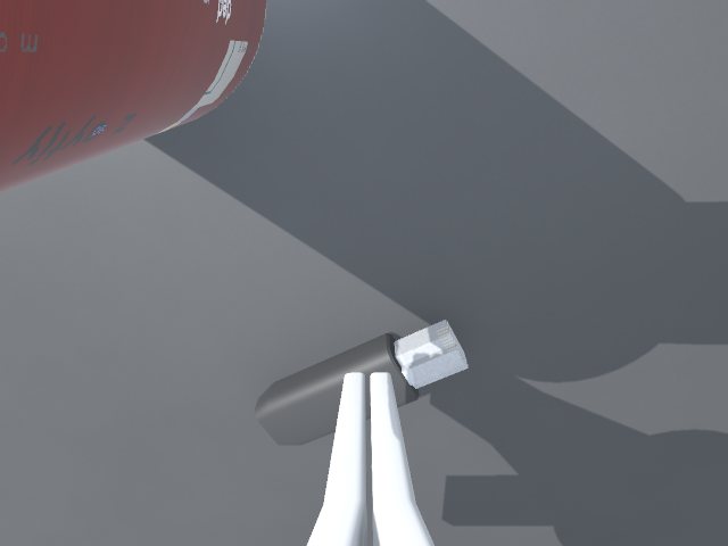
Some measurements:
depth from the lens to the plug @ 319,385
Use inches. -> Roughly 4.4 in from the viewpoint.
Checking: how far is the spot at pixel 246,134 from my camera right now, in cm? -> Its depth is about 9.6 cm.
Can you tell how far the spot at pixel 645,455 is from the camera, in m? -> I'd estimate 0.136 m.
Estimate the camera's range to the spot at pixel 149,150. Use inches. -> It's about 3.9 in away.
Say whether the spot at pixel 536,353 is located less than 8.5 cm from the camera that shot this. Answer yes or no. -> no
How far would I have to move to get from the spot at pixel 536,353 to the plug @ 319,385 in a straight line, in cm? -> I'd say 5.9 cm.
